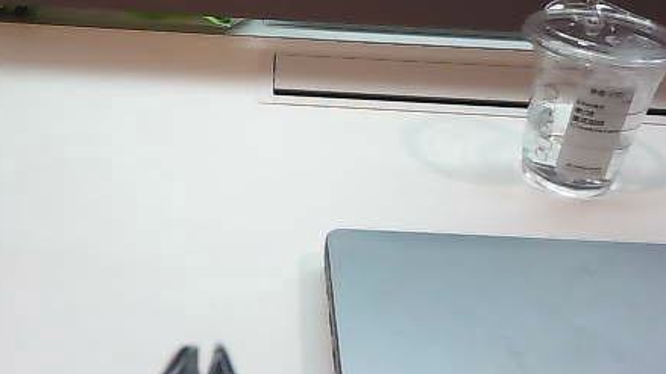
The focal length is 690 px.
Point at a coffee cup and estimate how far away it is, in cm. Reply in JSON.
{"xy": [592, 115], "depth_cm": 42.3}
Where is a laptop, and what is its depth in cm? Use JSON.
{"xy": [533, 339], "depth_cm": 30.9}
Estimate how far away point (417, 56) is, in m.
0.667
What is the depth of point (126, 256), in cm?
37.6
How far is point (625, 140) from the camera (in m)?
0.436
